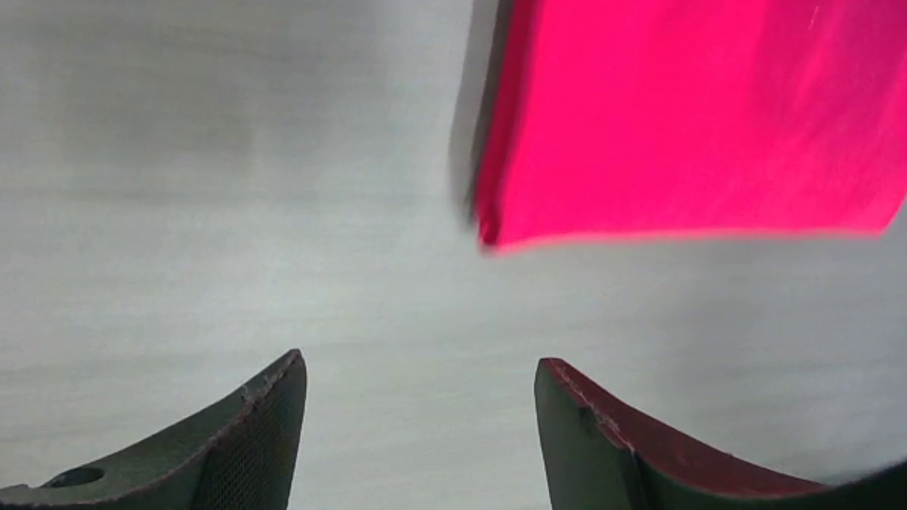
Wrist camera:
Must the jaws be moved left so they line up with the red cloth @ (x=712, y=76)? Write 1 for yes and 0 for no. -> 0
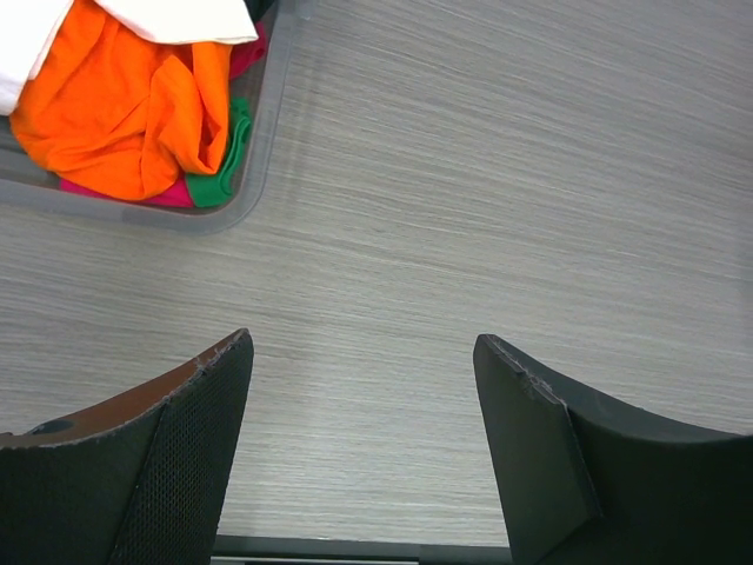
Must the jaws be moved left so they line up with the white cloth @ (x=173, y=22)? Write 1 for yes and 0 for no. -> 1
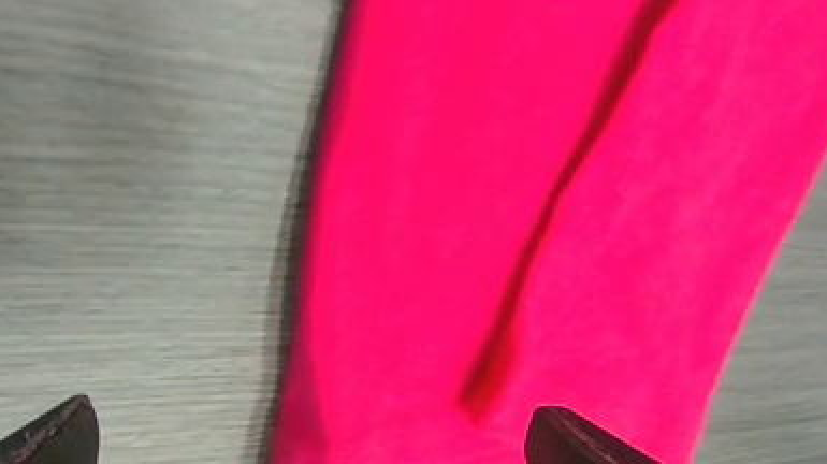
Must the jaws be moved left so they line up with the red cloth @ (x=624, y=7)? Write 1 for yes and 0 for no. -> 0
